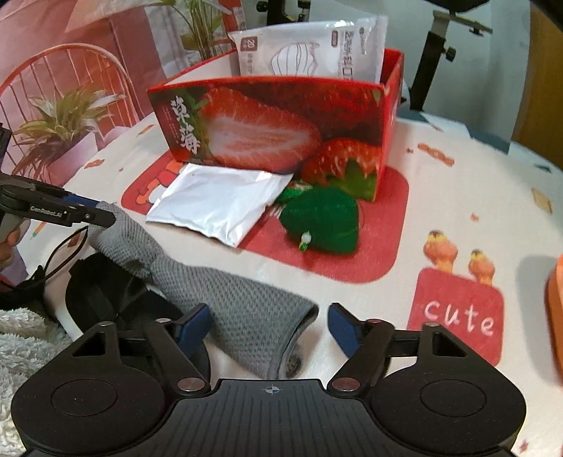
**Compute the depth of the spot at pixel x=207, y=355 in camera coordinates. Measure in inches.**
About 7.2 in.

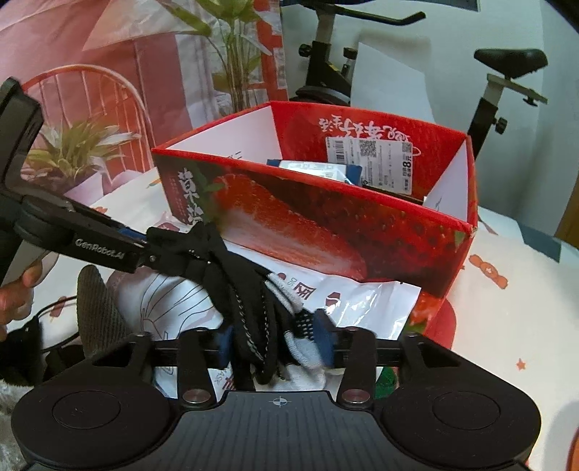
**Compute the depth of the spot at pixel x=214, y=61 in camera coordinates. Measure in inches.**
About 21.8 in.

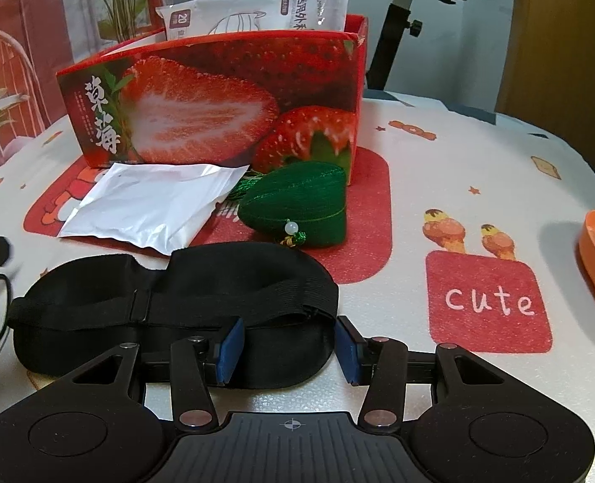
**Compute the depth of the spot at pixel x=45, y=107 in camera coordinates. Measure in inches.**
About 17.3 in.

